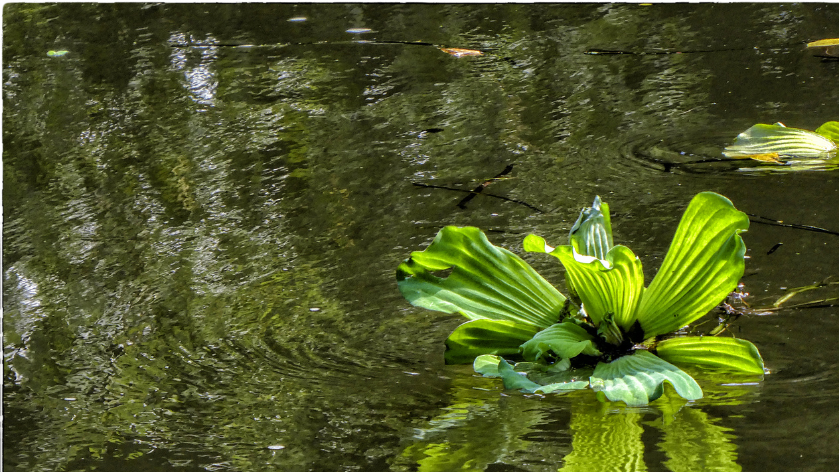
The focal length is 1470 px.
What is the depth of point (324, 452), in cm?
88.9
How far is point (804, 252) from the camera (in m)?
1.119
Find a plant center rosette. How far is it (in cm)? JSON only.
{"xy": [595, 307], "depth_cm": 96.2}
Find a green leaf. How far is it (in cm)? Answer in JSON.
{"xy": [478, 281], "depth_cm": 97.8}
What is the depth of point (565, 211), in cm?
124.2
